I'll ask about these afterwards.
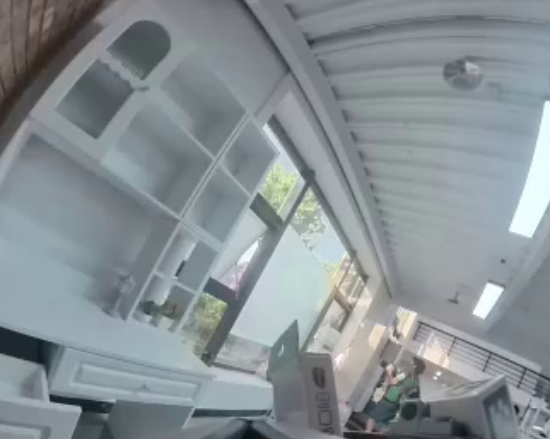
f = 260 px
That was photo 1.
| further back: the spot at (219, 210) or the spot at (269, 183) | The spot at (269, 183) |
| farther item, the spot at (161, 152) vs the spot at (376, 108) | The spot at (376, 108) |
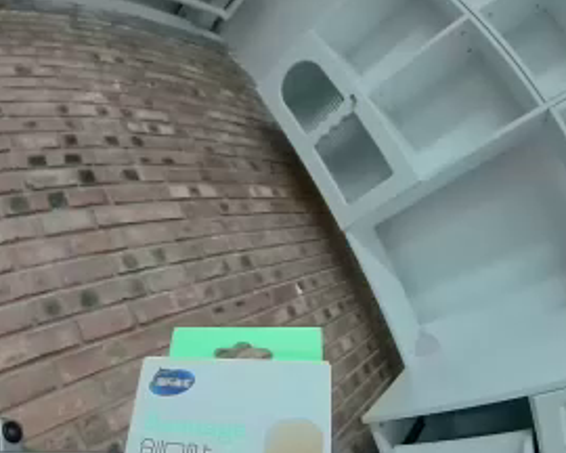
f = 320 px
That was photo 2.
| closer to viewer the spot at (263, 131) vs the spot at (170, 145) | The spot at (170, 145) |
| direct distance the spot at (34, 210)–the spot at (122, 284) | 0.24 meters |
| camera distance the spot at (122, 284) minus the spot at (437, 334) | -0.50 meters |
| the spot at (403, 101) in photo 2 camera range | 1.19 meters |
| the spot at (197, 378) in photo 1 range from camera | 0.82 meters |
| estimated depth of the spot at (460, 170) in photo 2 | 1.06 meters |
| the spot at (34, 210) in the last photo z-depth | 0.54 meters |
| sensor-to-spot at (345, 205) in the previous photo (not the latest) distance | 3.08 meters |
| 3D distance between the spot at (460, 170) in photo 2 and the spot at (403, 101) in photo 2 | 0.32 meters |
